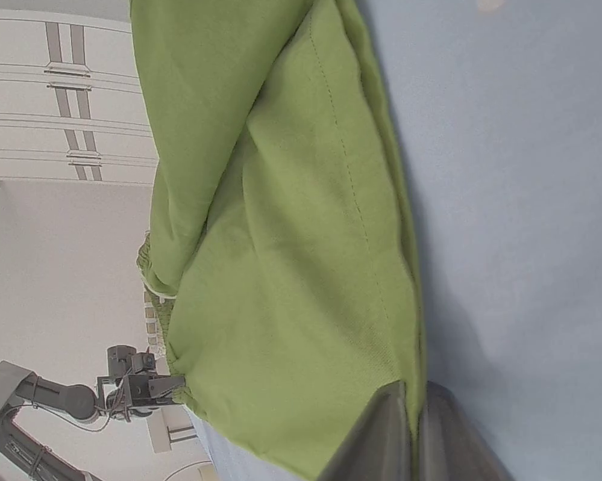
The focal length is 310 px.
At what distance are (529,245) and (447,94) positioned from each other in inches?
1.83

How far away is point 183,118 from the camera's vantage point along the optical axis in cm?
17.4

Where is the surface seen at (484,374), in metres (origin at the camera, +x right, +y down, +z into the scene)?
(0.046, 0.037, 0.069)

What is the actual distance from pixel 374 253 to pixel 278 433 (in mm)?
151

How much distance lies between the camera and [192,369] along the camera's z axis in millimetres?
376

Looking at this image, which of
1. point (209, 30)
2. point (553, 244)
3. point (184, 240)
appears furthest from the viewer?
point (184, 240)

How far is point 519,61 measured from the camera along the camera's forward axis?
52 mm

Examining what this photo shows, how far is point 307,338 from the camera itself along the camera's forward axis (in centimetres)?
13.2

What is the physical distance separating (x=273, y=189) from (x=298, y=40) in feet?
0.23

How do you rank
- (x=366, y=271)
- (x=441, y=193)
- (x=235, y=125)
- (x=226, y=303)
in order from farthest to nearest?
(x=226, y=303) > (x=235, y=125) > (x=366, y=271) > (x=441, y=193)

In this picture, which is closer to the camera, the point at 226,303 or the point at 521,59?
the point at 521,59

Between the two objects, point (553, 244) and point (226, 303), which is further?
point (226, 303)

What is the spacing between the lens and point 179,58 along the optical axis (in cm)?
14.8

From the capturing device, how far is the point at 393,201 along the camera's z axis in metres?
0.09

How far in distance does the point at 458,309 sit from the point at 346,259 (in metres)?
0.04

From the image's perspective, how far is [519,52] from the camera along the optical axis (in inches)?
2.02

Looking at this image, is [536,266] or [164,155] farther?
[164,155]

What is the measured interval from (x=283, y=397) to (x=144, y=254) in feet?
1.02

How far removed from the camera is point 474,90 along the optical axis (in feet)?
0.21

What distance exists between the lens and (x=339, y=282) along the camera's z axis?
0.374 ft

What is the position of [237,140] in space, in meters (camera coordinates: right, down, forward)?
(-0.042, -0.062, 0.200)

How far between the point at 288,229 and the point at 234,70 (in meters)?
0.09

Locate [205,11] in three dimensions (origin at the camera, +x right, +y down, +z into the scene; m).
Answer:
(-0.052, -0.105, 0.130)
